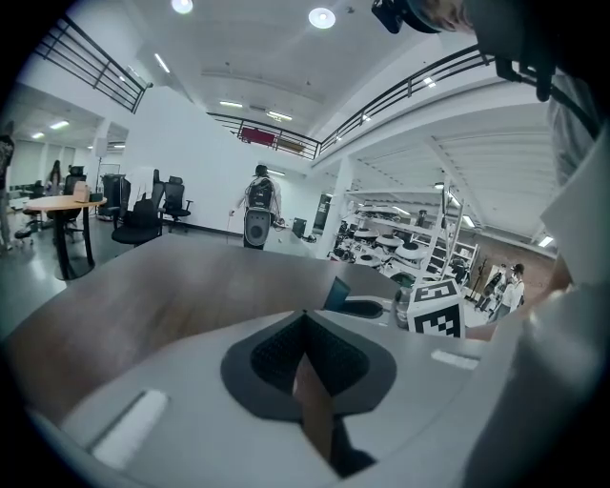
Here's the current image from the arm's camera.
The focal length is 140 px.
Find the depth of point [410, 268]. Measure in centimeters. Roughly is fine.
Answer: 128 centimeters
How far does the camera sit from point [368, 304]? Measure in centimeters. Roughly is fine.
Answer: 21 centimeters
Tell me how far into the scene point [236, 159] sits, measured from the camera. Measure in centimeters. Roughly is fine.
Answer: 299 centimeters
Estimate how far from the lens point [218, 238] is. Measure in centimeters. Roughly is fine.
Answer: 290 centimeters
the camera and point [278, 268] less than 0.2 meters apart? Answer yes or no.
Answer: No
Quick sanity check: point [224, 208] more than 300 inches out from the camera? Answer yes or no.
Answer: No
